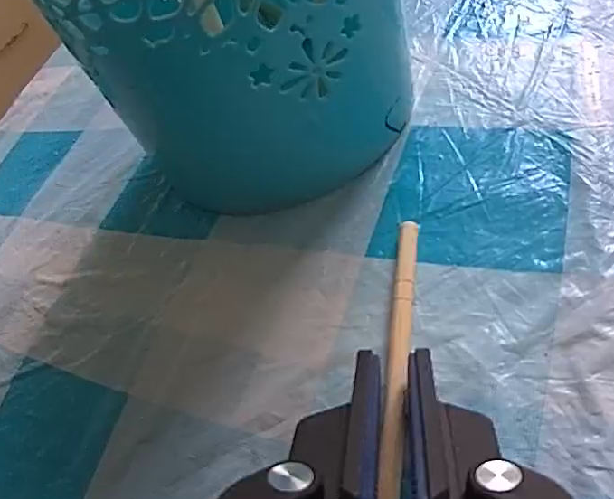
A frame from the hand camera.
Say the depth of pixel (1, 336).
18.8 cm
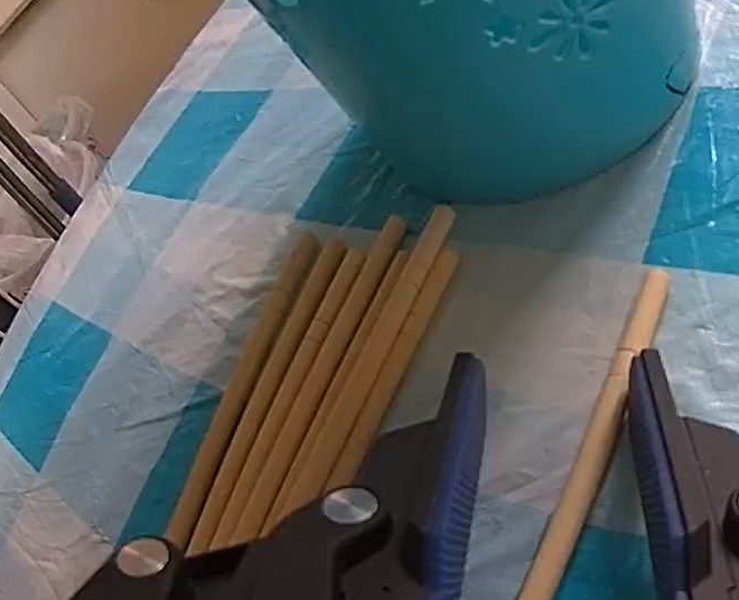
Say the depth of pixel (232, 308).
20.3 cm
